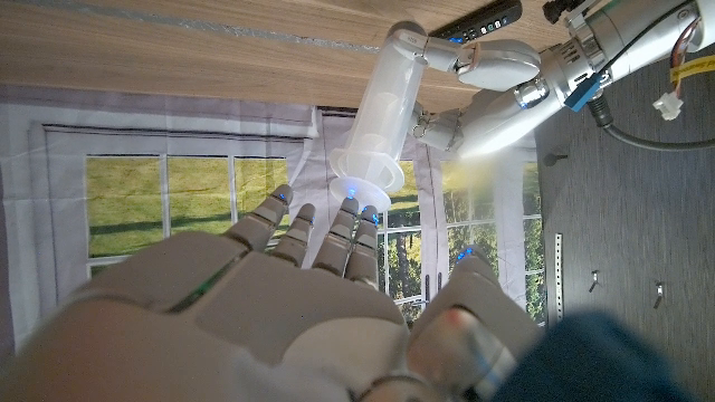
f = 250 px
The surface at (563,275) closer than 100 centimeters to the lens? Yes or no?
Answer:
no
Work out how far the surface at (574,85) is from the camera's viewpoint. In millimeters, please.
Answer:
218 millimeters
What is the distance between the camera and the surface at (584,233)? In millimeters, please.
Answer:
1641 millimeters
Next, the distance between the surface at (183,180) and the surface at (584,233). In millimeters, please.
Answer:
2160 millimeters
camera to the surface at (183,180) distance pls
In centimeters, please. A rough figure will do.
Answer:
54 centimeters
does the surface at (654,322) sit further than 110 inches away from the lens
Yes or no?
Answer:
no
